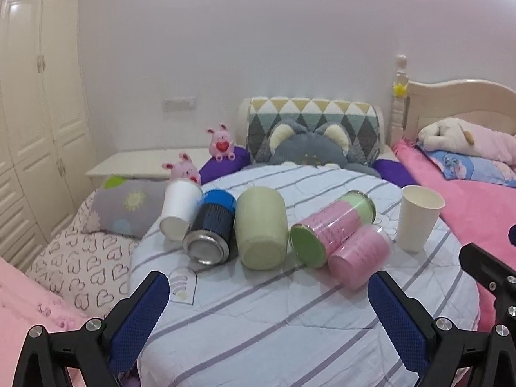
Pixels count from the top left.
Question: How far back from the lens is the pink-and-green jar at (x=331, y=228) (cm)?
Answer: 30 cm.

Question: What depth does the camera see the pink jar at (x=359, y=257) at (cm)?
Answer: It's roughly 26 cm from the lens.

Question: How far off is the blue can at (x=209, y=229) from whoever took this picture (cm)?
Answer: 30 cm from the camera.

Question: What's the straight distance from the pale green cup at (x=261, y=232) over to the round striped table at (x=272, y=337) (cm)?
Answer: Straight line: 12 cm.

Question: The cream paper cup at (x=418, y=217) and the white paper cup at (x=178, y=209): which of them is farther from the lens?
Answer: My answer is the white paper cup.

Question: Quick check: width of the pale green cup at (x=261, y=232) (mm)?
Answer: Just about 69 mm.

